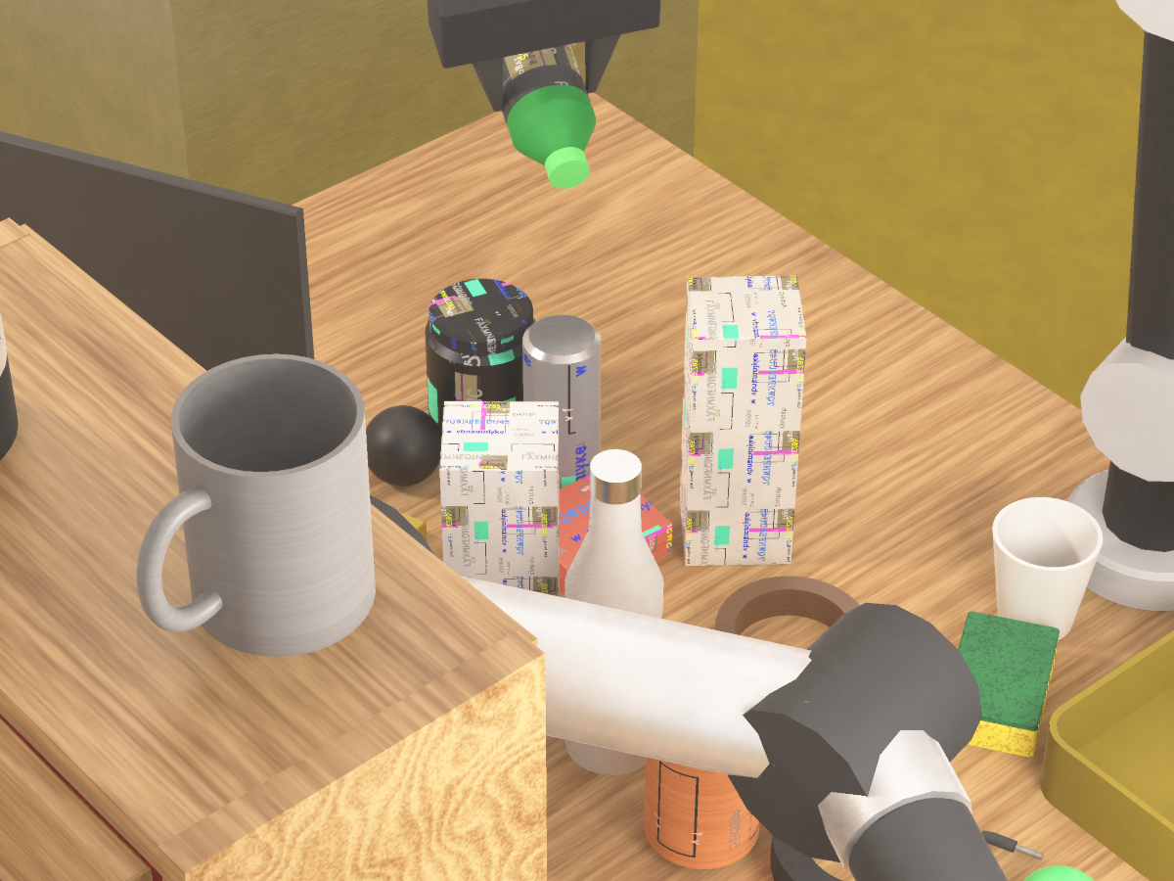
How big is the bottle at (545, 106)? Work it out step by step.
Physical size ≈ 10.3 cm
Opposite edges: (528, 54), (572, 186)
Apparent size = √((572 - 528)² + (186 - 54)²) = 139 px
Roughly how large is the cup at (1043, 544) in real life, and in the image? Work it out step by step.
Physical size ≈ 8.5 cm
Opposite edges: (1016, 618), (1060, 499)
Apparent size = √((1060 - 1016)² + (618 - 499)²) = 127 px
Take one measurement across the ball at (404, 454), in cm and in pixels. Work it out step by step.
Physical size ≈ 5.6 cm
Opposite edges: (404, 405), (404, 486)
Apparent size = 486 - 405 = 81 px
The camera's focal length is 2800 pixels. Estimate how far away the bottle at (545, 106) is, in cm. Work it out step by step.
Depth = focal length · physical size / apparent size = 2800 · 10.3 / 139 = 207.5 cm
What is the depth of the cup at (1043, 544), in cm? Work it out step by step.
Depth = focal length · physical size / apparent size = 2800 · 8.5 / 127 = 187.4 cm
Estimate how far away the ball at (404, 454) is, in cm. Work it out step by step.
Depth = focal length · physical size / apparent size = 2800 · 5.6 / 81 = 193.6 cm
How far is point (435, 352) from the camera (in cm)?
194.8
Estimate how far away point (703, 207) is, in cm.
224.0
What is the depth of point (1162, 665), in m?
1.80
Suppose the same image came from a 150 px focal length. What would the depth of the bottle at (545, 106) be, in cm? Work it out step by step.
Depth = focal length · physical size / apparent size = 150 · 10.3 / 139 = 11.1 cm
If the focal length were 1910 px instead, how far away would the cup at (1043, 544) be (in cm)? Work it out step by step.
Depth = focal length · physical size / apparent size = 1910 · 8.5 / 127 = 127.8 cm
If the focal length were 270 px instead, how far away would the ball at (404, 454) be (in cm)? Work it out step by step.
Depth = focal length · physical size / apparent size = 270 · 5.6 / 81 = 18.7 cm
